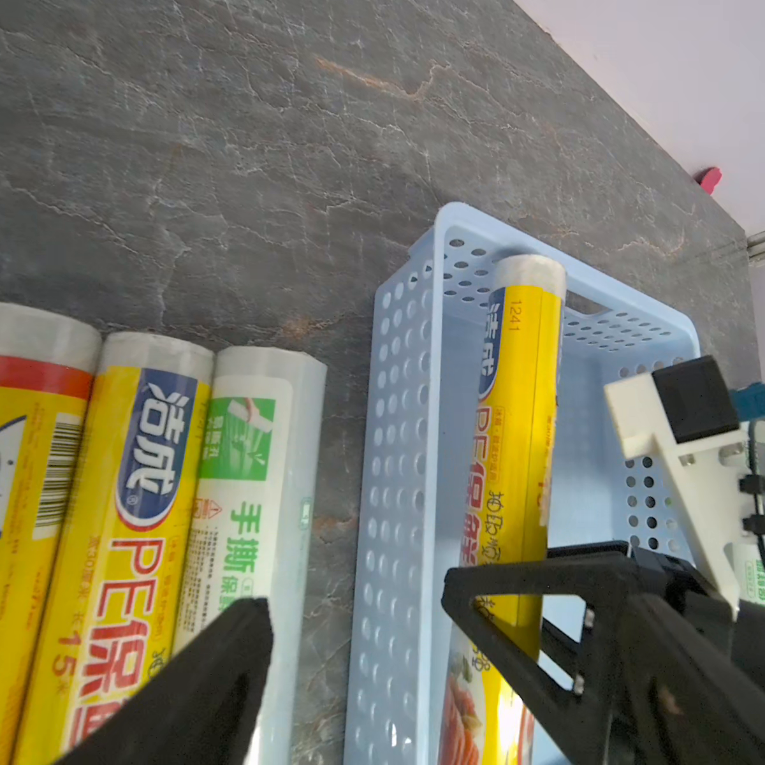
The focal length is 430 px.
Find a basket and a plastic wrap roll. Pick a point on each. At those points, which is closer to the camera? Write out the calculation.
Basket: pixel (622, 333), depth: about 32.7 cm
Plastic wrap roll: pixel (248, 551), depth: about 16.4 cm
Comparison: 16.4 < 32.7
Closer: plastic wrap roll
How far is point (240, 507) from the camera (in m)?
0.166
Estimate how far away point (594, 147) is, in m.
0.461
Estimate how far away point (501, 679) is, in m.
0.174
